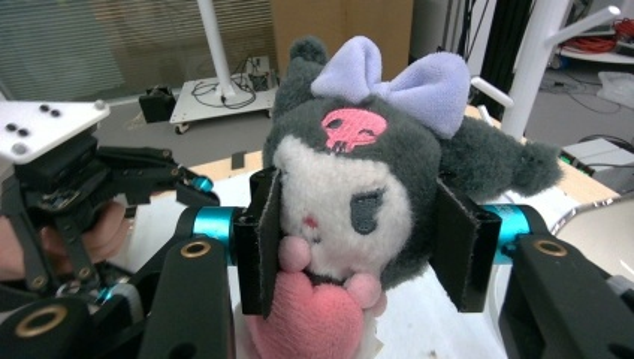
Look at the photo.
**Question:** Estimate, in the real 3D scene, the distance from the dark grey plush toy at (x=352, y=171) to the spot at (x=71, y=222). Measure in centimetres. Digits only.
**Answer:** 22.6

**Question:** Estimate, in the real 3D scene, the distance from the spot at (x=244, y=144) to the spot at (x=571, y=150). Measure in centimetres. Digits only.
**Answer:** 147.5

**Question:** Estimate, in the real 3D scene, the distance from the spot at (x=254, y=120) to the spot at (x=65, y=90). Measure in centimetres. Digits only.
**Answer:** 144.9

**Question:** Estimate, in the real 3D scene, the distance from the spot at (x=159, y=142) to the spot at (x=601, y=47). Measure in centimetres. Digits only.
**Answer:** 283.5

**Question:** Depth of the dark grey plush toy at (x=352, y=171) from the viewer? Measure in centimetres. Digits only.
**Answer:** 7.0

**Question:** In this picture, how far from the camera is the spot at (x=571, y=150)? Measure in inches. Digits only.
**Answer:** 49.2

